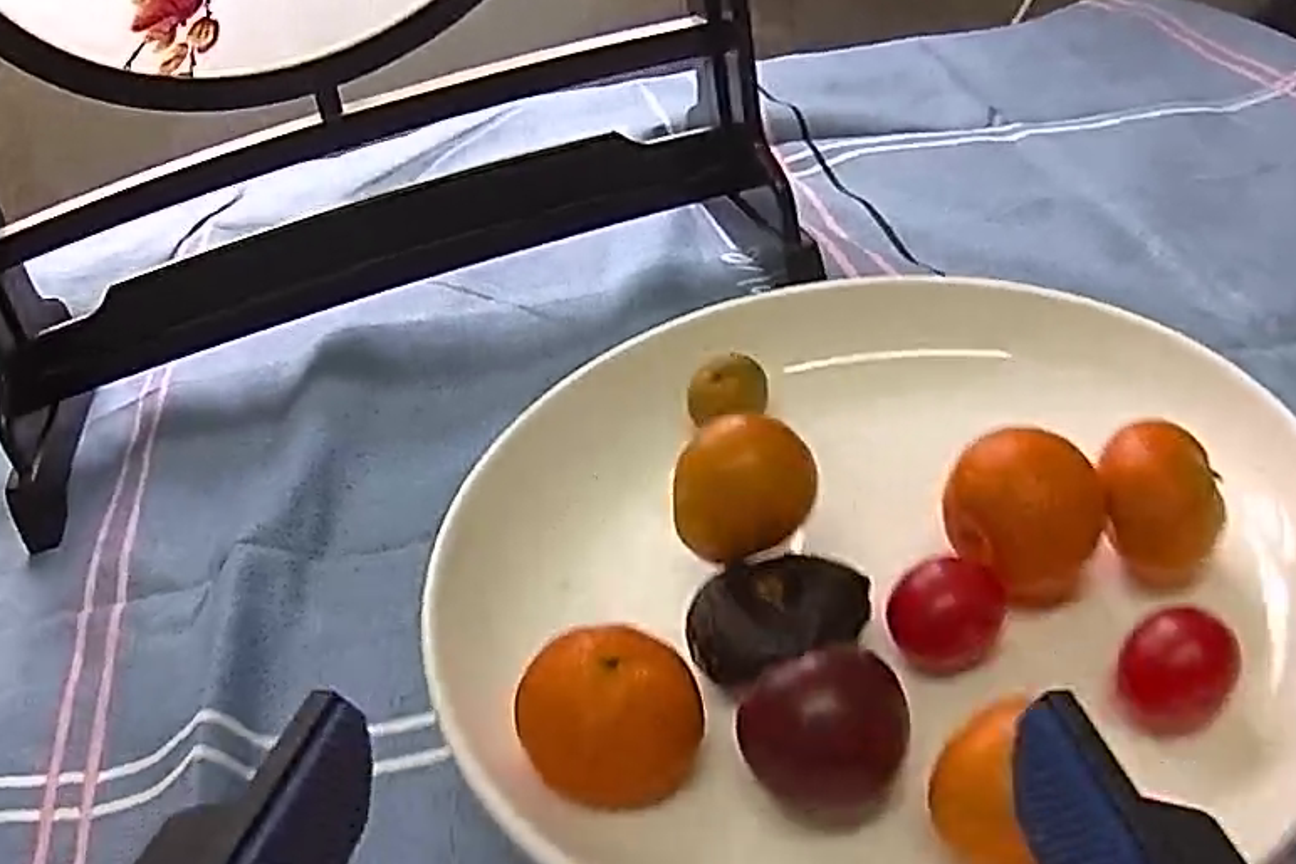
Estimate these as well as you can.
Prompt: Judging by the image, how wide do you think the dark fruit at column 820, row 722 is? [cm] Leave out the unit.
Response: 4

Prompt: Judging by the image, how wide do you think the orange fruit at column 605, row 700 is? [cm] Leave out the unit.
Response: 4

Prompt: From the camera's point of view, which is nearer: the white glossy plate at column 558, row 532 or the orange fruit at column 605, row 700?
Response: orange fruit

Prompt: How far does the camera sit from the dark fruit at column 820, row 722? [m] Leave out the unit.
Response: 0.21

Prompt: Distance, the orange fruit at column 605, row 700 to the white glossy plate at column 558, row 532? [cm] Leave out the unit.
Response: 9

